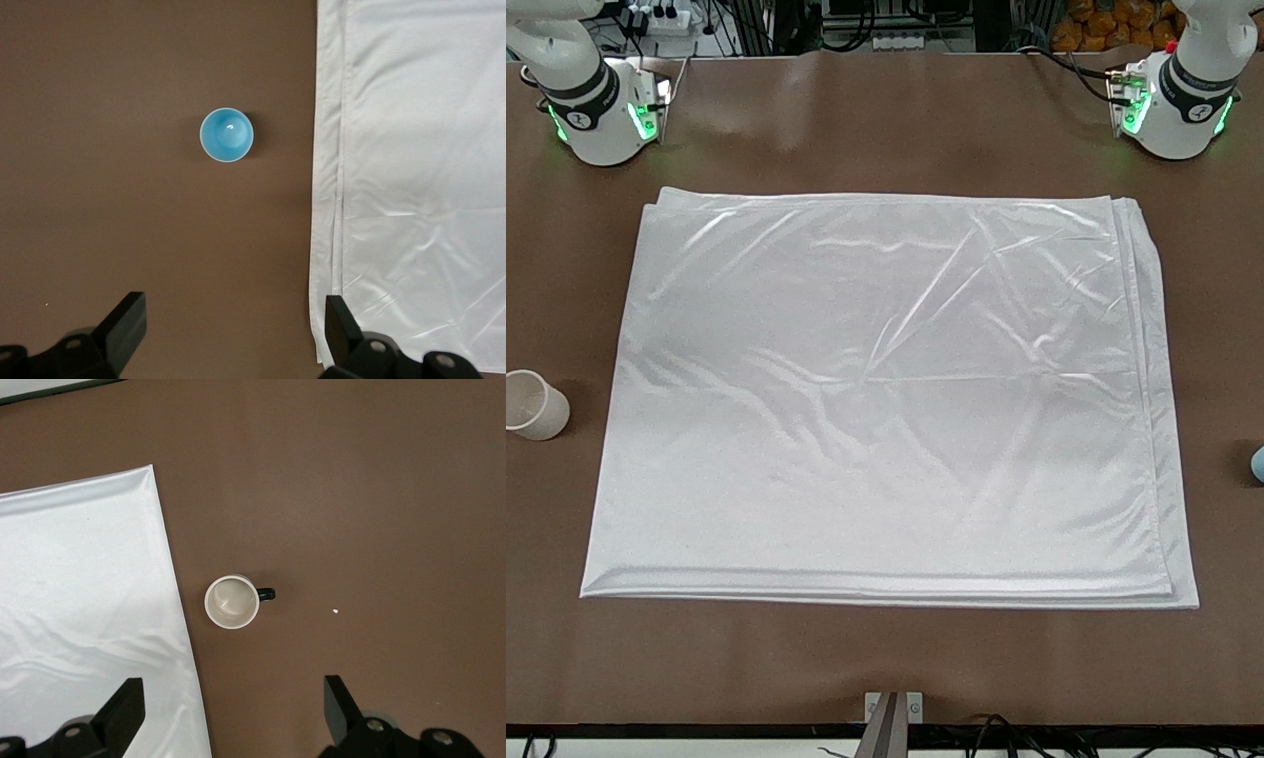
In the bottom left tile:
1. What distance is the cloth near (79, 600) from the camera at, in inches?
24.5 in
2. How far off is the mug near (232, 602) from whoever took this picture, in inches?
24.5 in
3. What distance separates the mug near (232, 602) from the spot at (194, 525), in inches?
6.8 in
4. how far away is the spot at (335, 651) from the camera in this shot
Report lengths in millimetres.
633 mm
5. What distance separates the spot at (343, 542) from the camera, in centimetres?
61.6 cm
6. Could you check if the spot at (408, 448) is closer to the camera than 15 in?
No
